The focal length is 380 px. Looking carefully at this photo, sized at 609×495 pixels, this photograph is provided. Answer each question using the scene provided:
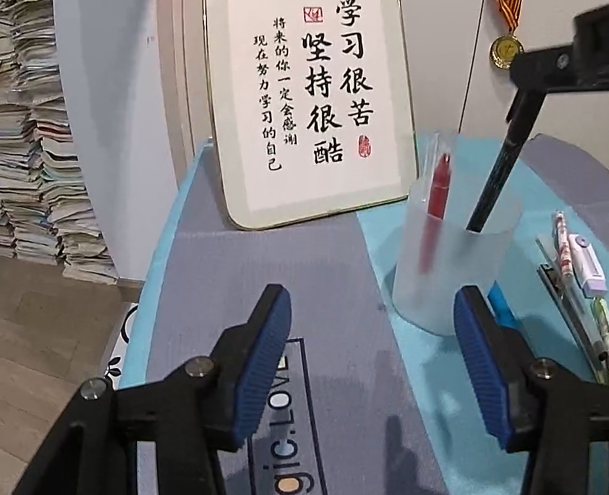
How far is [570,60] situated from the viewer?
0.101m

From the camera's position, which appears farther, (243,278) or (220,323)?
(243,278)

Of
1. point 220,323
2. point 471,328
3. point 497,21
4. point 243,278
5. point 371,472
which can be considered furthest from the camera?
point 497,21

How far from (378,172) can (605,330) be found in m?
0.250

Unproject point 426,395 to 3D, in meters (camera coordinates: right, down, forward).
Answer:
(0.071, 0.093, 0.213)

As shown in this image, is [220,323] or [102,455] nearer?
[102,455]

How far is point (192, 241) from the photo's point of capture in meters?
0.321

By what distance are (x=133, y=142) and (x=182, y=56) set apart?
180 millimetres

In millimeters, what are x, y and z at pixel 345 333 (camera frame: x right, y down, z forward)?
(26, 59, 253)

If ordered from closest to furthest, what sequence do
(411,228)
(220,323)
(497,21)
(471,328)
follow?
(471,328) → (411,228) → (220,323) → (497,21)

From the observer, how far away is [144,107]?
593 millimetres

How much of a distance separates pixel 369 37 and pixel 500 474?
1.195ft

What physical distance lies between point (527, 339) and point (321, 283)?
160 mm

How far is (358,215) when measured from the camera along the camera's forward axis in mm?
352

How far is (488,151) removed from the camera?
0.456m

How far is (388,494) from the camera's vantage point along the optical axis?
0.547 feet

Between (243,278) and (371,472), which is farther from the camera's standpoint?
(243,278)

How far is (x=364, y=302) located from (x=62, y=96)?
0.798 m

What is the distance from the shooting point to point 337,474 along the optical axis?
178mm

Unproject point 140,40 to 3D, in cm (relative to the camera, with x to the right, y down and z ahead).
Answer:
(-28.6, -32.0, 51.4)

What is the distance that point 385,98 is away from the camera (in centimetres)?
33.4

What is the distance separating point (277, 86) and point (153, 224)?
0.555 meters

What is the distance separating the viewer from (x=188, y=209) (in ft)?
1.167
